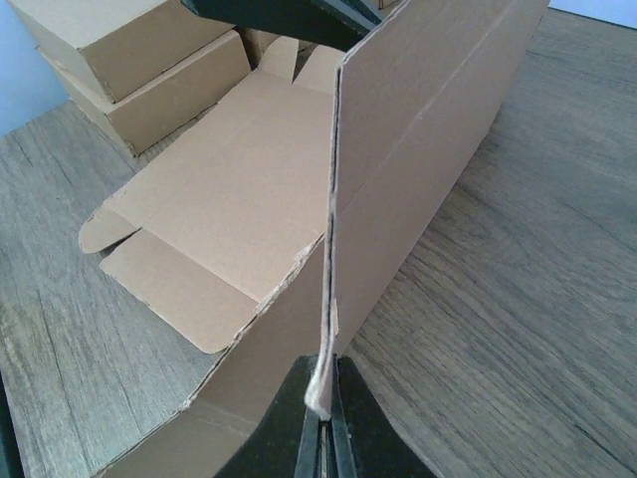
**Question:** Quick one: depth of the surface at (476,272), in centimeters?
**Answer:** 29.7 centimeters from the camera.

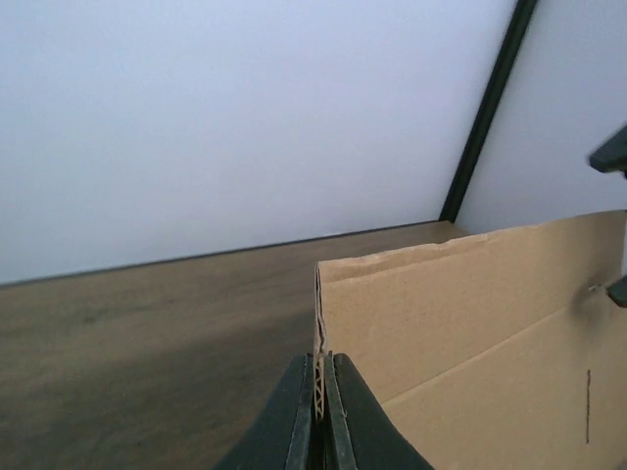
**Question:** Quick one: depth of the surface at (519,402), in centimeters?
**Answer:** 23.0 centimeters from the camera.

